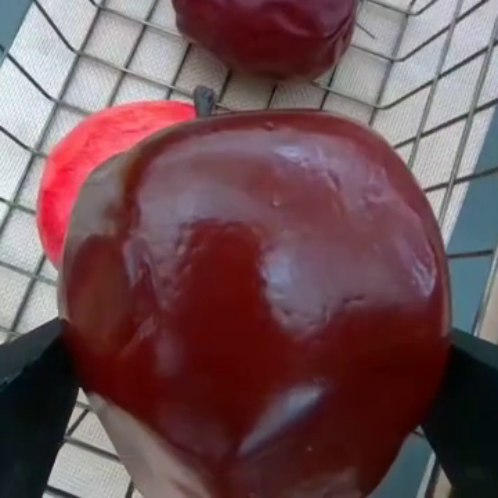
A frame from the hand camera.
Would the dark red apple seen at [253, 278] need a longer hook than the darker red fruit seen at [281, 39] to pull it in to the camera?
no
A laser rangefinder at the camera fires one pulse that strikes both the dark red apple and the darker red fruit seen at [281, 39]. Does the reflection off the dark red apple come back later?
no
